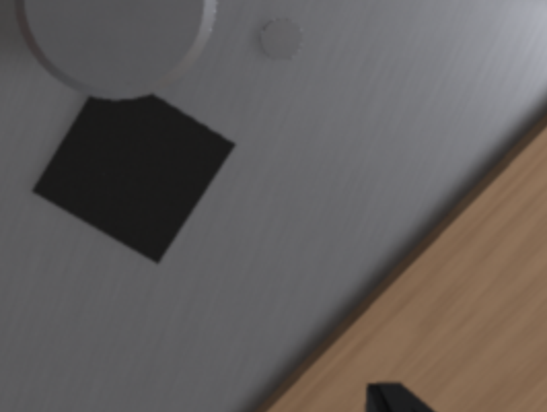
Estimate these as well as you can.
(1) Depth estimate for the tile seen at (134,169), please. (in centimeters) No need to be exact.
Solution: approx. 40 centimeters
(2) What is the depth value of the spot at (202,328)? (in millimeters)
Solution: approx. 435 millimeters
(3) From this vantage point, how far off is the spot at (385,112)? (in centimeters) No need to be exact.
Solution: approx. 41 centimeters
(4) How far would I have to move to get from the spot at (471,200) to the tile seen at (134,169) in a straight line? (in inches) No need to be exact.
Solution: approx. 7 inches
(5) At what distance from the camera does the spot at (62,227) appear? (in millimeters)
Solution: approx. 410 millimeters
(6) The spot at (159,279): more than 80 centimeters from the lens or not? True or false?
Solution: false
